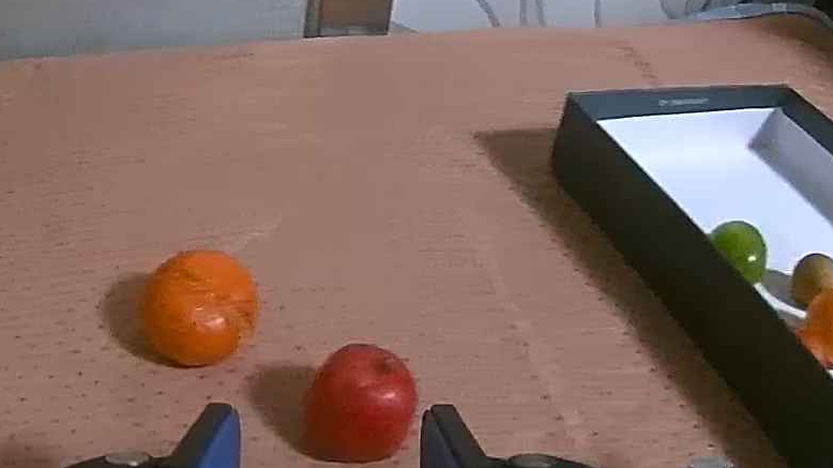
1. If you scanned the image starting at its right edge, which would you reach last, the green fruit located at <746, 235> or the red apple?
The red apple
2. Ranked by vertical place in the image, with rank 1 nearest the top edge, which of the green fruit located at <746, 235> or the red apple has the higher-numbered rank?
The red apple
3. Which word wrongly describes where the green fruit located at <746, 235> is relative to the red apple, left or right?
Left
4. If objects were handed over in order from the top of the image to the bottom, which of the green fruit located at <746, 235> or the red apple would be handed over last?
The red apple
